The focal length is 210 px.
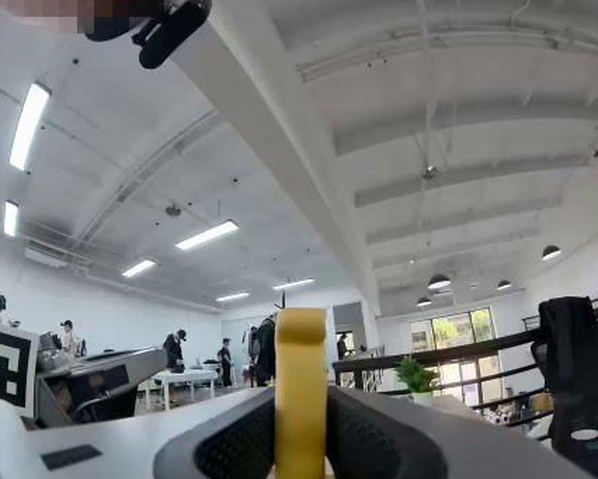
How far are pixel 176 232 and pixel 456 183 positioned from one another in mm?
5725

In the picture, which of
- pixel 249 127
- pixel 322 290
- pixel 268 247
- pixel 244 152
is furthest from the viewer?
pixel 322 290

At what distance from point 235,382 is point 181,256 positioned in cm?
404.8

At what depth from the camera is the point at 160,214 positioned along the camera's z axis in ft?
12.40

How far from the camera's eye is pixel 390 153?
320.9cm

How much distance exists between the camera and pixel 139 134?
2198 millimetres

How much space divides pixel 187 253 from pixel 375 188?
4.69m

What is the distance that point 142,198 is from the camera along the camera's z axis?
3.31 m

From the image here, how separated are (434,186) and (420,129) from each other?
1546 millimetres

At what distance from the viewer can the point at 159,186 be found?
10.452 feet

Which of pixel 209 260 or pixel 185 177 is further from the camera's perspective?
pixel 209 260

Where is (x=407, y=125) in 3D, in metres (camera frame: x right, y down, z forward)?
(1.429, -1.577, 2.616)

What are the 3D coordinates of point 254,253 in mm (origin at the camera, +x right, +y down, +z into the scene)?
(-1189, 359, 5665)

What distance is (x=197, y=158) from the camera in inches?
113.84

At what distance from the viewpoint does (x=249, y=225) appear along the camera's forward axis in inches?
178.58

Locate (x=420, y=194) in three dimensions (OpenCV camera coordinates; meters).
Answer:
(2.388, -0.963, 3.955)

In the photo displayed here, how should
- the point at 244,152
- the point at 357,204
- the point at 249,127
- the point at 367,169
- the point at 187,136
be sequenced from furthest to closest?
1. the point at 357,204
2. the point at 367,169
3. the point at 244,152
4. the point at 187,136
5. the point at 249,127

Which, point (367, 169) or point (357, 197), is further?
point (357, 197)

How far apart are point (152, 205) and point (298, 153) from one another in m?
3.52

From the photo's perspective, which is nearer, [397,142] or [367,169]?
[397,142]

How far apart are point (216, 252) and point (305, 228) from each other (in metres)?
2.40

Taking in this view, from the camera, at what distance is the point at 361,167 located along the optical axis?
3.48 m

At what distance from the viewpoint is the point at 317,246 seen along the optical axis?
567.4cm
